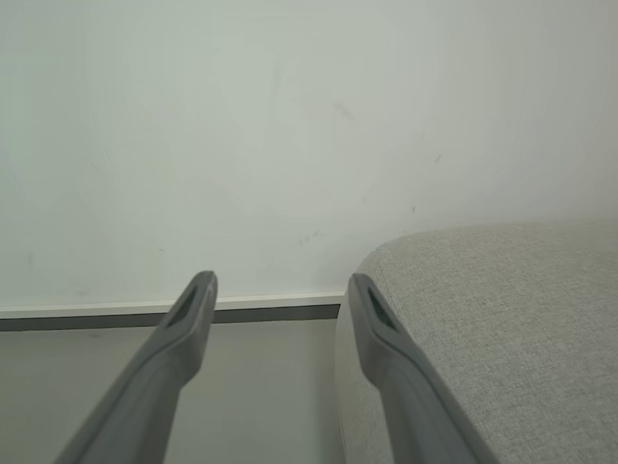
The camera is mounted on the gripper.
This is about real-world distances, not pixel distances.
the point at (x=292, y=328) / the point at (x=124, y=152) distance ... 45 centimetres
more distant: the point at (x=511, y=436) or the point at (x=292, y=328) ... the point at (x=292, y=328)
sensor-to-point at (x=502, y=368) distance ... 22 centimetres
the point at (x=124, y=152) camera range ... 51 centimetres
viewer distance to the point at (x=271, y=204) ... 58 centimetres
